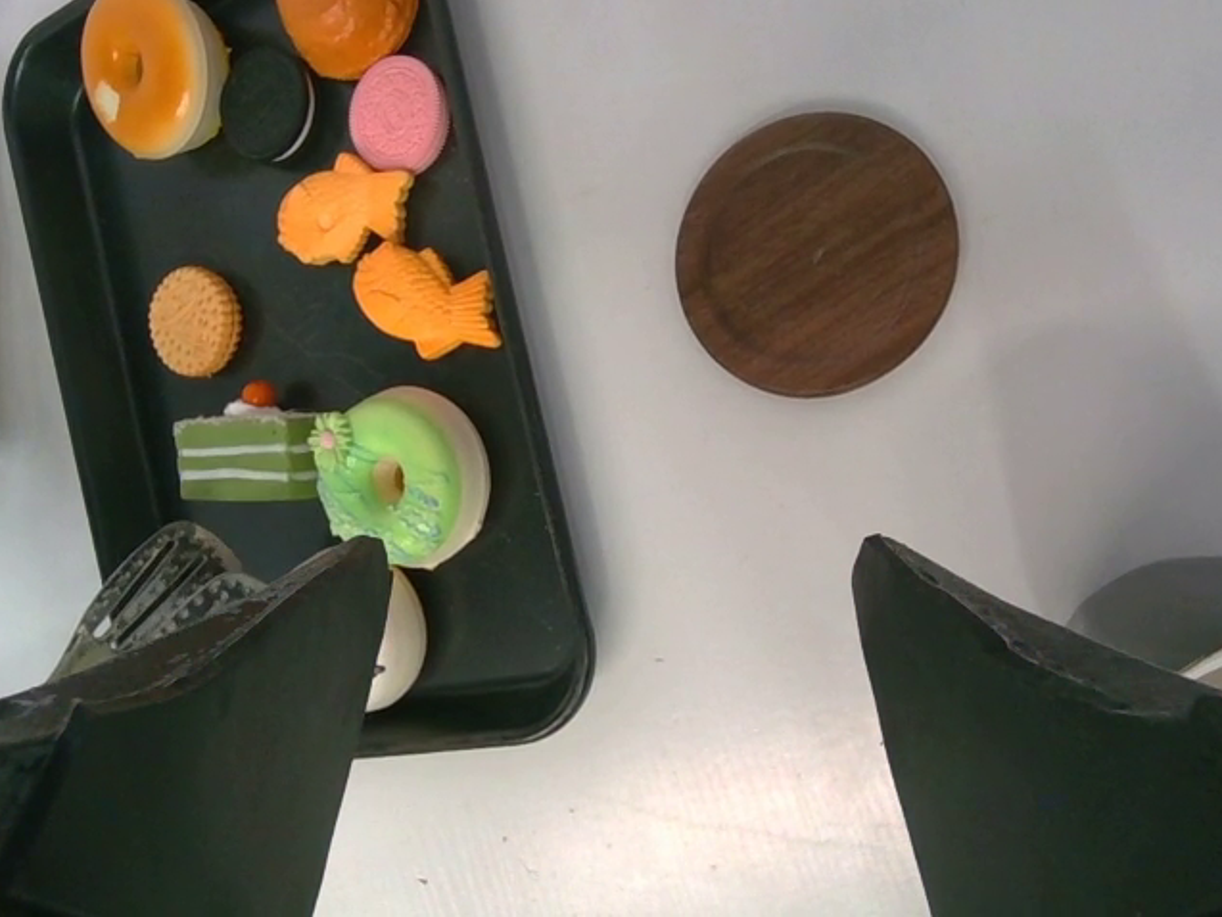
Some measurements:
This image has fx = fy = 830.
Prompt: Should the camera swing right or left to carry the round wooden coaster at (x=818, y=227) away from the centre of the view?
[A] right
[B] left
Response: B

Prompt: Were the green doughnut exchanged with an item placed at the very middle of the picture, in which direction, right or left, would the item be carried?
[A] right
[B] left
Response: B

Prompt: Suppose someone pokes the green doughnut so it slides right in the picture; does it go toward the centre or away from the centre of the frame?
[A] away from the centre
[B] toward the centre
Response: B

